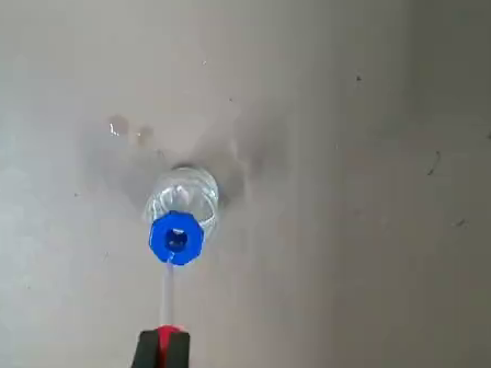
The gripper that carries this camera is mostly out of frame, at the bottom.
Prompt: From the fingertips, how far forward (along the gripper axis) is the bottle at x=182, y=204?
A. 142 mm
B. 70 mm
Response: A

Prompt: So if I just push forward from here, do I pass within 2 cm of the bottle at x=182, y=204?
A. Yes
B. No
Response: B

